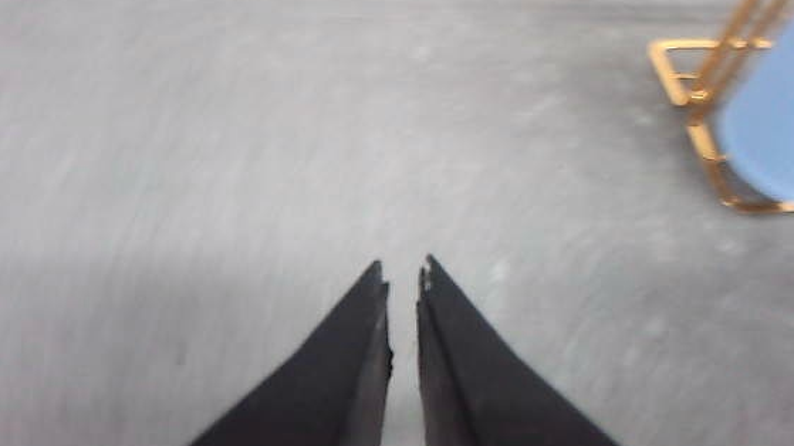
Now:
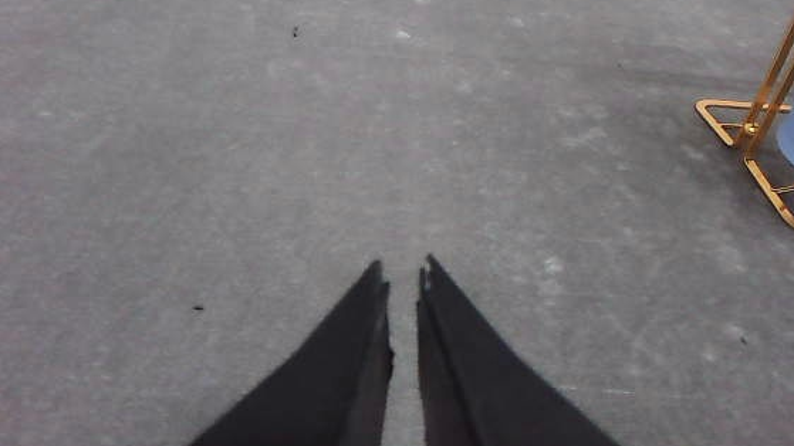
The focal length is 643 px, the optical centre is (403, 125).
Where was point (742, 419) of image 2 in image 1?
[650, 420]
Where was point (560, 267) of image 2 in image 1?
[505, 274]
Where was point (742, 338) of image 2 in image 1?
[661, 335]
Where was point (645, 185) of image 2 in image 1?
[592, 163]
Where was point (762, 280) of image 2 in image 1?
[687, 267]
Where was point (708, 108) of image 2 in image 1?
[664, 54]
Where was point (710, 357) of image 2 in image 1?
[631, 358]
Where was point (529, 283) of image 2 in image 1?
[477, 296]
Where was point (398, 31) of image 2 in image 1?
out of view
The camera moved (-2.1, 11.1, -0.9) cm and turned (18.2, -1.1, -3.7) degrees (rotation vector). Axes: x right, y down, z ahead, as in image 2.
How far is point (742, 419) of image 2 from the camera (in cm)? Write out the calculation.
In image 1: (650, 420)
Lens distortion: small
Corrected for the turn = (650, 420) rotated by (-18.2, 1.1, 3.7) degrees = (695, 748)
Parallax in y = 748 - 419 = 329 px
Pixels from centre = 748 - 125 = 623 px
Depth = (focal length * move down - pixels from centre * move ahead) / parallax = (643 * 11.1 - 623 * (-0.9)) / 329 = (7137.3 - (-560.7)) / 329 = 7698 / 329 = 23.4 cm
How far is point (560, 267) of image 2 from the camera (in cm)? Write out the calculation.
In image 1: (505, 274)
Lens distortion: small
Corrected for the turn = (505, 274) rotated by (-18.2, 1.1, 3.7) degrees = (515, 524)
Parallax in y = 524 - 267 = 257 px
Pixels from centre = 524 - 125 = 399 px
Depth = (focal length * move down - pixels from centre * move ahead) / parallax = (643 * 11.1 - 399 * (-0.9)) / 257 = (7137.3 - (-359.1)) / 257 = 7496.4 / 257 = 29.2 cm
